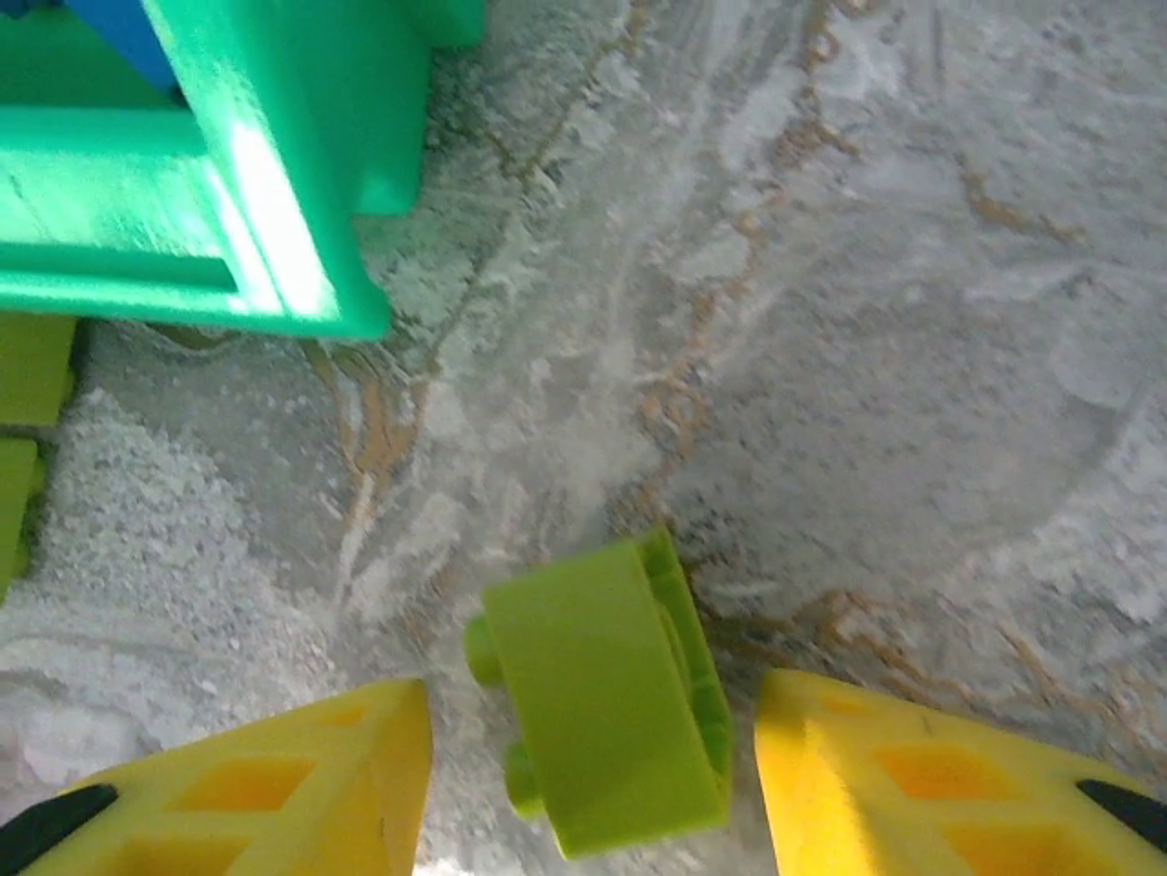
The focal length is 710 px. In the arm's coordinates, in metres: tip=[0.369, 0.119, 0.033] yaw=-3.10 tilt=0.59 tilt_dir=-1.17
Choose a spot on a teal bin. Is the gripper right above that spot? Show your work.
Teal bin: pixel (236, 165)
Where the gripper would land: (594, 708)
Offset right in the picture ≈ -0.028 m
Offset up in the picture ≈ 0.062 m
Picture right, in the arm's axes = (cos(yaw), sin(yaw)) = (cos(-3.10), sin(-3.10)) = (-0.999, -0.042)
Picture up, in the arm's axes = (-sin(yaw), cos(yaw)) = (0.042, -0.999)
Move = offset right × picture right + offset up × picture up = -0.028 × (-0.999, -0.042) + 0.062 × (0.042, -0.999) = (0.031, -0.061) m
New position = tip + move = (0.369, 0.119) + (0.031, -0.061) = (0.400, 0.058) m
Distance to move = √(0.031² + (-0.061)²) = 0.068 m
Lined up (within 0.02 m)? 0.068 ≥ 0.02, so no
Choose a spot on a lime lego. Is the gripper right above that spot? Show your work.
Lime lego: pixel (611, 712)
Where the gripper would land: (594, 708)
Offset right in the picture ≈ 0.006 m
Offset up in the picture ≈ 0.005 m
Picture right, in the arm's axes = (cos(yaw), sin(yaw)) = (cos(-3.10), sin(-3.10)) = (-0.999, -0.042)
Picture up, in the arm's axes = (-sin(yaw), cos(yaw)) = (0.042, -0.999)
Move = offset right × picture right + offset up × picture up = 0.006 × (-0.999, -0.042) + 0.005 × (0.042, -0.999) = (-0.006, -0.005) m
New position = tip + move = (0.369, 0.119) + (-0.006, -0.005) = (0.363, 0.114) m
Distance to move = √((-0.006)² + (-0.005)²) = 0.008 m
Lined up (within 0.02 m)? 0.008 < 0.02, so yes
